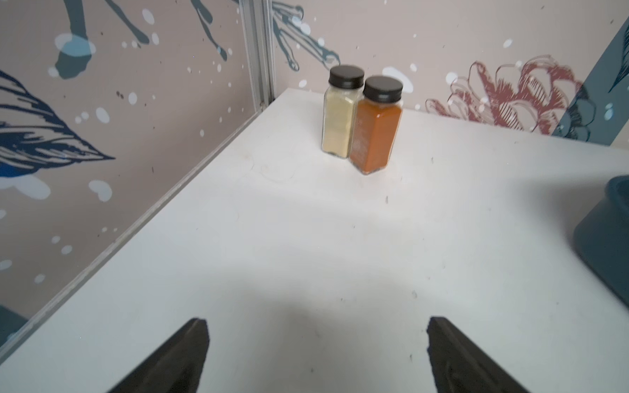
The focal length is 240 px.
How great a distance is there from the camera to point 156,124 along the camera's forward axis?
315 millimetres

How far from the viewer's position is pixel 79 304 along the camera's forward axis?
197 millimetres

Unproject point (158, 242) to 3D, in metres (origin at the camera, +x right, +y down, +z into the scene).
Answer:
(-0.155, 0.042, 0.239)

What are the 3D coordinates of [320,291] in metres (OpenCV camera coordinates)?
(0.005, 0.077, 0.208)

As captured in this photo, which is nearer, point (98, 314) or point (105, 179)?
point (98, 314)

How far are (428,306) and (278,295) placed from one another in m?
0.127

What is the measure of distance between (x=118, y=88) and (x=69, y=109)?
0.171 ft

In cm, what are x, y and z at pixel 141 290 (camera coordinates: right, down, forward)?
(-14.7, 7.5, 20.6)

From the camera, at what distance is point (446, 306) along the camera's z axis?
202 mm

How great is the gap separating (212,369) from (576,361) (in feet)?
0.879

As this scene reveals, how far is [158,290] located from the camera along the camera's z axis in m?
0.207

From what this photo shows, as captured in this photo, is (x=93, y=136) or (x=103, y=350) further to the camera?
(x=93, y=136)

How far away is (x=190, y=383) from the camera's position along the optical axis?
8.5 centimetres

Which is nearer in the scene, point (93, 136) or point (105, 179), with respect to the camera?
point (93, 136)

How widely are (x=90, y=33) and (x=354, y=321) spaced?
0.349m

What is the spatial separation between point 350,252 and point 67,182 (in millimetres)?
288

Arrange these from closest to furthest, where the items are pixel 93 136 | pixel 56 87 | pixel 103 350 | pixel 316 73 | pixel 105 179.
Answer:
1. pixel 103 350
2. pixel 56 87
3. pixel 93 136
4. pixel 105 179
5. pixel 316 73

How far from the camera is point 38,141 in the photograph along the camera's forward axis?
21.3 cm

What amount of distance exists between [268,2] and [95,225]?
417 millimetres

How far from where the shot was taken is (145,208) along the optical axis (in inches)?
12.84

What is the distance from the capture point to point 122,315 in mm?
192

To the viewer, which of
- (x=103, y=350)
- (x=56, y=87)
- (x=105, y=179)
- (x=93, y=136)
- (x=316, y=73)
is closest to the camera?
(x=103, y=350)

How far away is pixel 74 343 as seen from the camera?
17.8 cm
